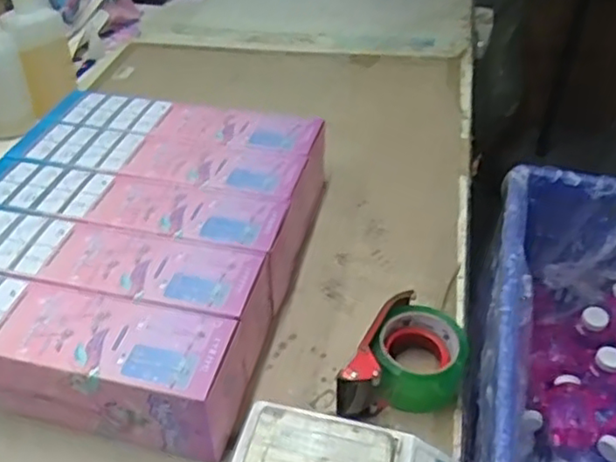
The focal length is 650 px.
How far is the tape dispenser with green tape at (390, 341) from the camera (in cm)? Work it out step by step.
Edge pixels: (337, 375), (462, 375)
Actual span ≈ 13.3 cm
Span in pixels = 462 - 337 = 125 px
Distance from the camera = focal length * actual span / span in pixels = 650 * 13.3 / 125 = 69.2 cm
